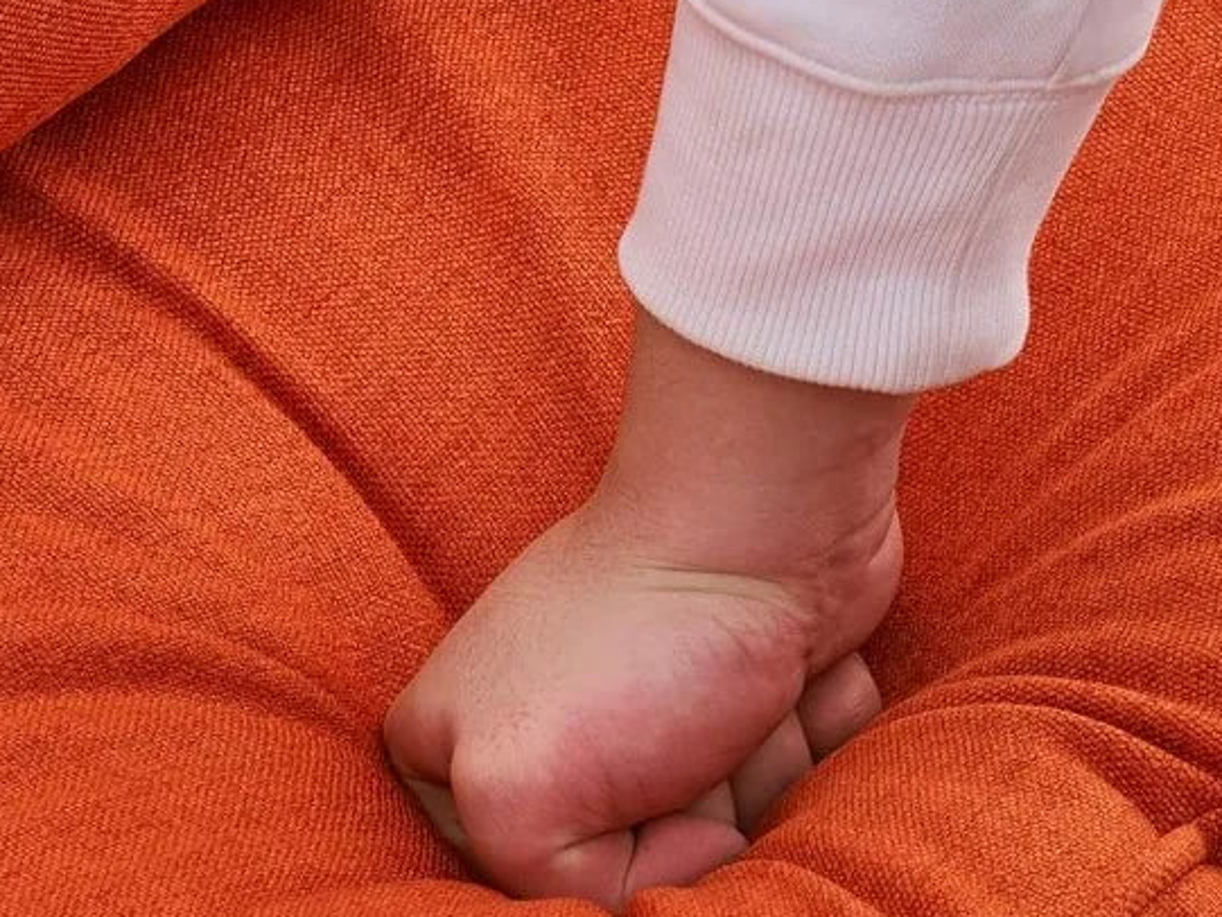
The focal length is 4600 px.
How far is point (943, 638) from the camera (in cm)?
108.3
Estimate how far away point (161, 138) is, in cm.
111.4
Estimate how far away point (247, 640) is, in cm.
104.2
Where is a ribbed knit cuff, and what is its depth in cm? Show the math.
Pixel: (843, 215)
Endpoints: (640, 197), (1037, 229)
Size in the image = √((1037 - 640)² + (229 - 197)²) = 398 px
Real size ≈ 8.3 cm
Distance = focal length × real size / size in the image = 4600 × 8.3 / 398 = 95.9 cm
